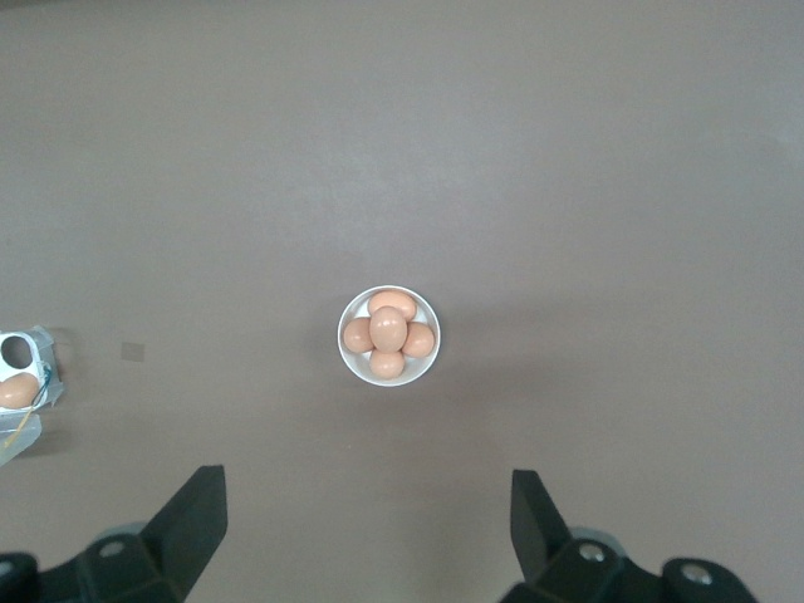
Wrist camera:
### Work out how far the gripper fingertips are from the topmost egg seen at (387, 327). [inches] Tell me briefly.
Right now, the topmost egg seen at (387, 327) is 15 in from the gripper tips.

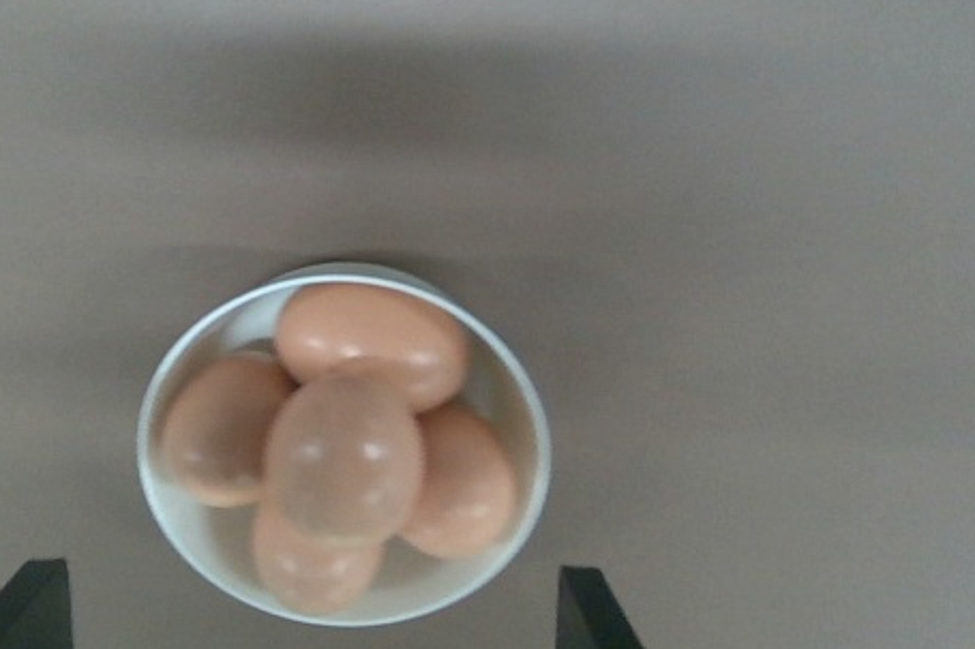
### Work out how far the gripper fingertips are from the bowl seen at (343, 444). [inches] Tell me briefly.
Right now, the bowl seen at (343, 444) is 2 in from the gripper tips.

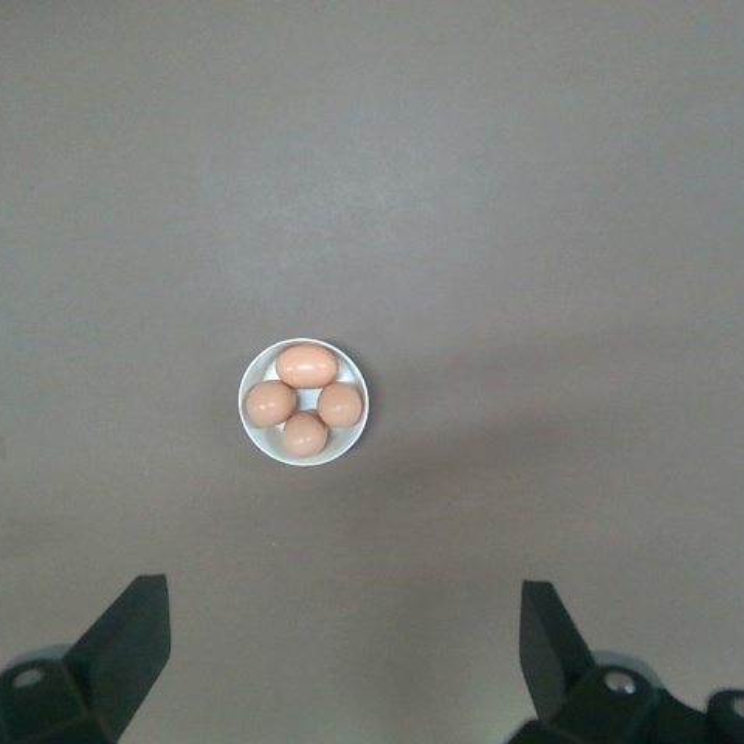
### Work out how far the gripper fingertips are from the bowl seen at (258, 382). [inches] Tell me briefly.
Right now, the bowl seen at (258, 382) is 17 in from the gripper tips.

